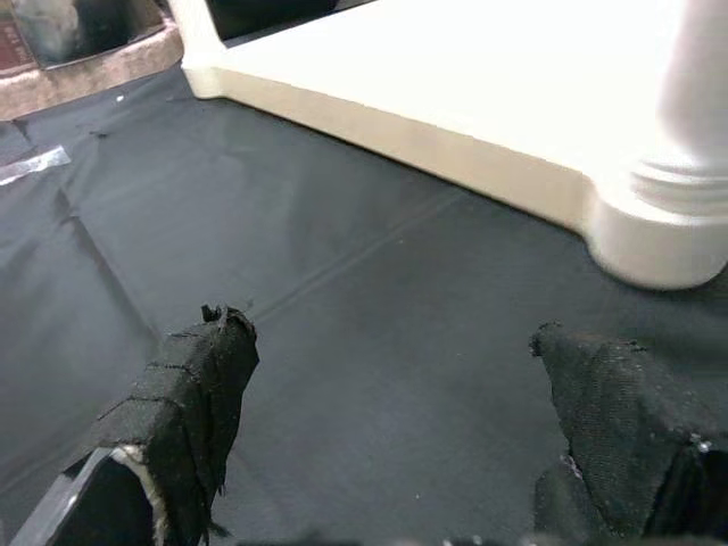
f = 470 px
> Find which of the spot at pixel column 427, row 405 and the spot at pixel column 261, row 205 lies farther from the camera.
the spot at pixel column 261, row 205
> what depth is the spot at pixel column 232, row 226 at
It's 277 millimeters away.
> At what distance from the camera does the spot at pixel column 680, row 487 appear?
Depth: 61 millimeters.
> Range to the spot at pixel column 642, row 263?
About 185 millimeters from the camera.
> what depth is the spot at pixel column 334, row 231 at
Depth: 257 millimeters.
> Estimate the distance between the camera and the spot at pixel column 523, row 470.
Approximately 137 millimeters.
